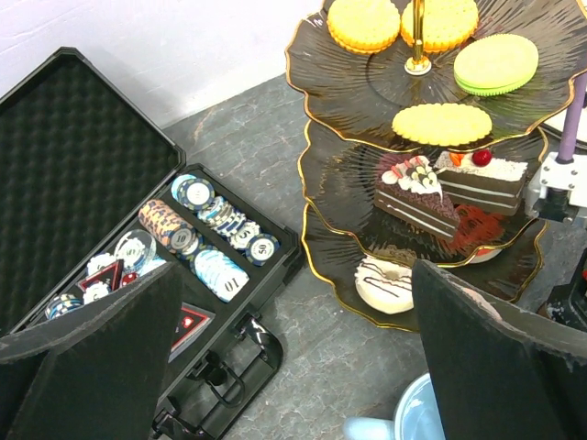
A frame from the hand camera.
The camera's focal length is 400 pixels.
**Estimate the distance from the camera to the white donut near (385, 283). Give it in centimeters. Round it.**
38 centimetres

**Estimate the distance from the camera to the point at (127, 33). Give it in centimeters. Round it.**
57 centimetres

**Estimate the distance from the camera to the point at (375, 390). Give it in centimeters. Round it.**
38 centimetres

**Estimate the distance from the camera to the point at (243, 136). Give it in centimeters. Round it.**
61 centimetres

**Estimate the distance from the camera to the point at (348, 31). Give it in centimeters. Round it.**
26 centimetres

